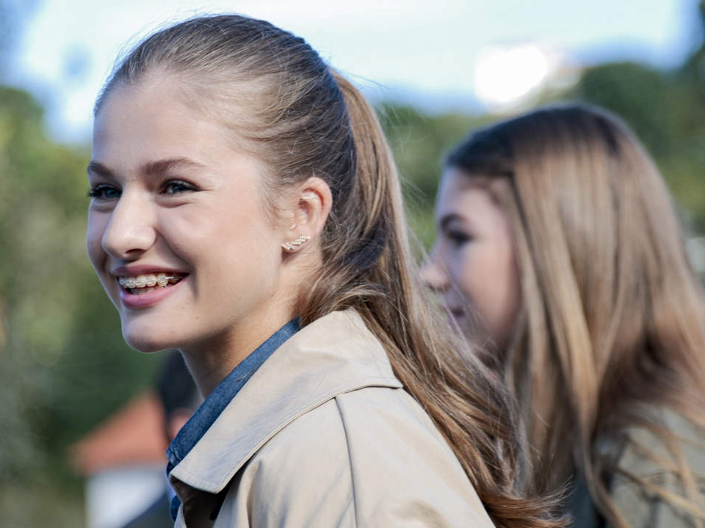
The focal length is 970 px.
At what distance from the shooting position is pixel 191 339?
158cm

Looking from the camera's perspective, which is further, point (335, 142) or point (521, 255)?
point (521, 255)

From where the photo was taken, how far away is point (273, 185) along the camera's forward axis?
5.32 ft

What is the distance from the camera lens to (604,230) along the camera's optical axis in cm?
246

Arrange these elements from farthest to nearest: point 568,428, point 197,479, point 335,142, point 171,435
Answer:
point 171,435, point 568,428, point 335,142, point 197,479

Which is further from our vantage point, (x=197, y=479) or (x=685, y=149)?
(x=685, y=149)

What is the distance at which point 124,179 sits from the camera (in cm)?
156

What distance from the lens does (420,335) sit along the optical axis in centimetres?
172

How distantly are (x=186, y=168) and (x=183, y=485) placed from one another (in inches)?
19.3

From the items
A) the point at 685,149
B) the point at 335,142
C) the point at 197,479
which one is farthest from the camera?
the point at 685,149

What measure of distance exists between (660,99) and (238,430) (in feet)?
117

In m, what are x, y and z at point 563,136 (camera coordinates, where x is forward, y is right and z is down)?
(2.56, 0.56, -0.34)

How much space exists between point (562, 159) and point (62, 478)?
17642 mm

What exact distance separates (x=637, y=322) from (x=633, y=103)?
111 ft

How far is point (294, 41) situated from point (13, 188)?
17.1 ft

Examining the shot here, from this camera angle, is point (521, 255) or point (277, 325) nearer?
point (277, 325)

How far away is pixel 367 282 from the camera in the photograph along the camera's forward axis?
5.60ft

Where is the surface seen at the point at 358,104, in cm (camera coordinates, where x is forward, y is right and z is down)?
(190, 1, -31)

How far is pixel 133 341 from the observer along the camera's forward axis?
1611 millimetres

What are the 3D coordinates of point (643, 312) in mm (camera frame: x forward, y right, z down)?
(2427, 729, 120)

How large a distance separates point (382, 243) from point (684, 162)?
33252mm

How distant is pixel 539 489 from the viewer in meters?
2.20

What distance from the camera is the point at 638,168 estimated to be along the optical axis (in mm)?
2523
